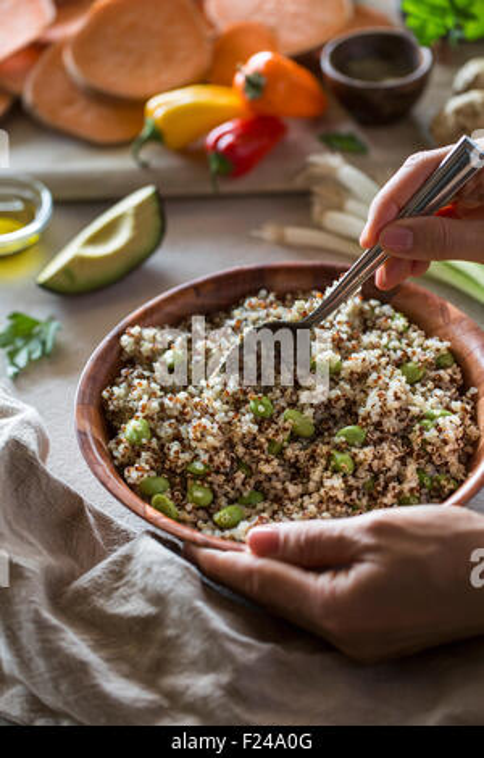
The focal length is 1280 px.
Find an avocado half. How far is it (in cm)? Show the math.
Pixel: (108, 245)
Opposite edges: (50, 291), (162, 204)
Span in the image = sqrt((162 - 50)**2 + (291 - 204)**2) = 142 px
Real span ~ 10.0 cm
Distance from the camera = focal length * real span / span in the image = 1280 * 10.0 / 142 = 90.1 cm
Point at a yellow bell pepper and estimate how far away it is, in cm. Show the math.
Pixel: (187, 115)
Opposite edges: (133, 144), (237, 94)
Span in the image = sqrt((237 - 133)**2 + (144 - 94)**2) = 115 px
Real span ~ 8.9 cm
Distance from the camera = focal length * real span / span in the image = 1280 * 8.9 / 115 = 99.1 cm
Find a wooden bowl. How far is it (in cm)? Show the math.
Pixel: (376, 91)
Opposite edges: (321, 68), (428, 78)
Span in the image = sqrt((428 - 321)**2 + (78 - 68)**2) = 107 px
Real span ~ 8.3 cm
Distance from the camera = focal length * real span / span in the image = 1280 * 8.3 / 107 = 99.3 cm
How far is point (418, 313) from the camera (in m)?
0.788
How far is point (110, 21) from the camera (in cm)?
102.5
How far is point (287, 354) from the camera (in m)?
0.762
